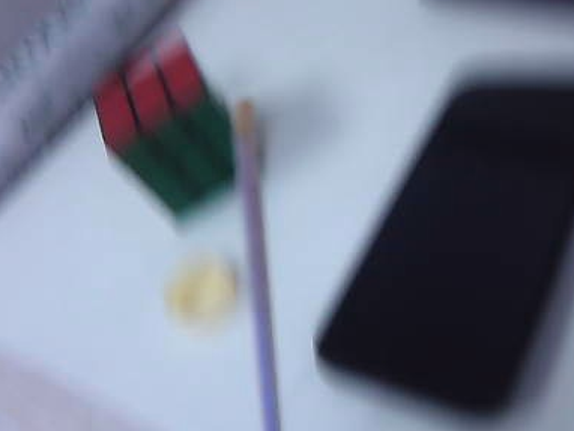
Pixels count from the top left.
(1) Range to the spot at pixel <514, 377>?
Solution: 0.226 meters
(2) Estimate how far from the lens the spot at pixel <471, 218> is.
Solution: 0.271 meters
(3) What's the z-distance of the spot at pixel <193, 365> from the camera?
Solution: 0.312 meters
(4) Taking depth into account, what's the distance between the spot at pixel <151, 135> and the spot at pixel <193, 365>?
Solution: 0.113 meters
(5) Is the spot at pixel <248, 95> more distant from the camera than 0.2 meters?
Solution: Yes
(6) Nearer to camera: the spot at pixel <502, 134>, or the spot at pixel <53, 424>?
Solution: The spot at pixel <502, 134>
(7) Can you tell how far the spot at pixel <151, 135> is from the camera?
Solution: 0.342 meters
